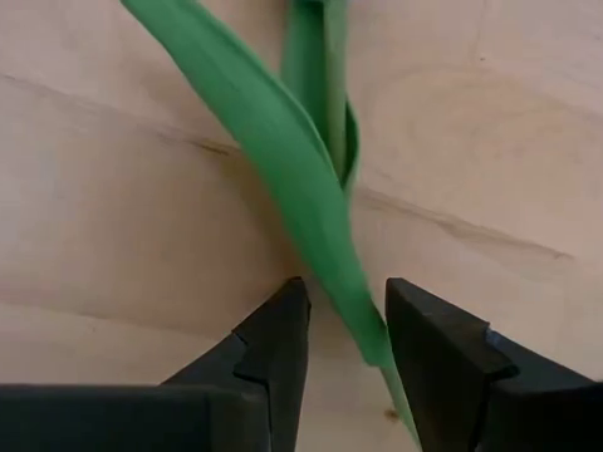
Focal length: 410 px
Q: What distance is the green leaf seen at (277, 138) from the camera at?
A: The camera is 9.3 cm from the green leaf seen at (277, 138).
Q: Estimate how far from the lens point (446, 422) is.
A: Somewhere near 7.1 cm.
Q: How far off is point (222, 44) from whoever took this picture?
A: Estimated at 9.1 cm.
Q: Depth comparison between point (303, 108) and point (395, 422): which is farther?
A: Point (395, 422) is deeper.
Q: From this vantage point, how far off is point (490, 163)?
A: Looks like 12.4 cm.
